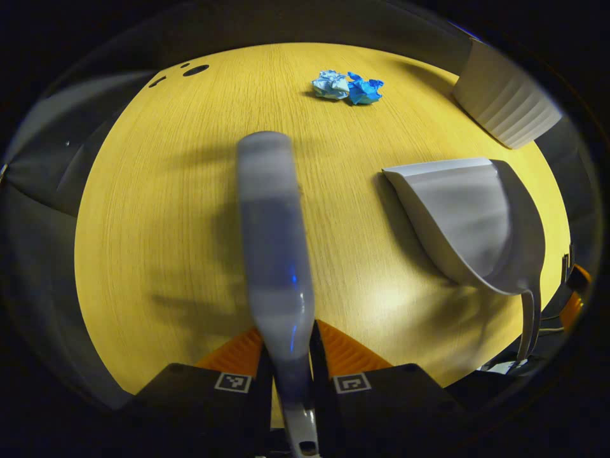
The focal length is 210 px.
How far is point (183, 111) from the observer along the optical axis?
185 mm

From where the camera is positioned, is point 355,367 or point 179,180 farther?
point 179,180

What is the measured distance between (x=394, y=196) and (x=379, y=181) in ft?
0.068

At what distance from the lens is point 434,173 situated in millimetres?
178

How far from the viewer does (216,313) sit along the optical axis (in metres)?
0.138

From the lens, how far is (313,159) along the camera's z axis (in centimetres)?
17.6

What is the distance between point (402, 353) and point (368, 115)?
28.9 cm

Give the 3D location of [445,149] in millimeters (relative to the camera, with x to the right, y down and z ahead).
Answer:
(178, -114, 193)

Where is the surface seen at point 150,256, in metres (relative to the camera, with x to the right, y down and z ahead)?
(-0.140, 0.027, 0.144)

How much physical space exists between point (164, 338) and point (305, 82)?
37.3 cm

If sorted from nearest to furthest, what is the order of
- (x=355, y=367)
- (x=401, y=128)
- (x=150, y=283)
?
(x=355, y=367) < (x=150, y=283) < (x=401, y=128)

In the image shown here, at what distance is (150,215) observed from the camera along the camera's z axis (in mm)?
152

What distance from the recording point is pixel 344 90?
0.176 metres

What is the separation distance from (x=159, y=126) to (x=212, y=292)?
238 millimetres

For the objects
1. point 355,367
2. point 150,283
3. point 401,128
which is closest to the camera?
point 355,367

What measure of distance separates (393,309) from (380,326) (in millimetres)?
20

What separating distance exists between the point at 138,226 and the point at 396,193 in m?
0.248

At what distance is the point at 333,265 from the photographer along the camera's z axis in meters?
0.155

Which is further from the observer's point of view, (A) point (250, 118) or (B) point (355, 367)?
(A) point (250, 118)

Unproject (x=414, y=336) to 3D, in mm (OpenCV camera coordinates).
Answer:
(106, 114, 146)

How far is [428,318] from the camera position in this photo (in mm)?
150

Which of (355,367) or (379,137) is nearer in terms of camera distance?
(355,367)

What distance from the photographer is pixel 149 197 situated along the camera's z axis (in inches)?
6.17
